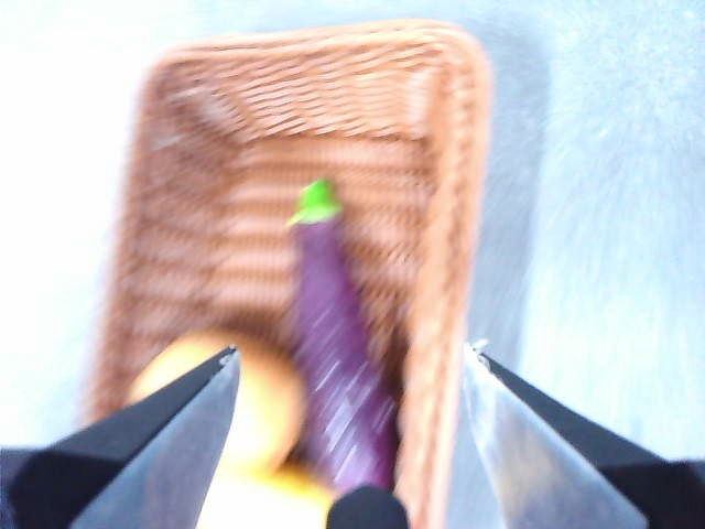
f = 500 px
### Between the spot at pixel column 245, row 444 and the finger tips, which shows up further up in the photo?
The finger tips

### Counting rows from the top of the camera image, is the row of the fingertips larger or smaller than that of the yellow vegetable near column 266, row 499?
Smaller

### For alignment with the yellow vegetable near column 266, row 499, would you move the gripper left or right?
Left

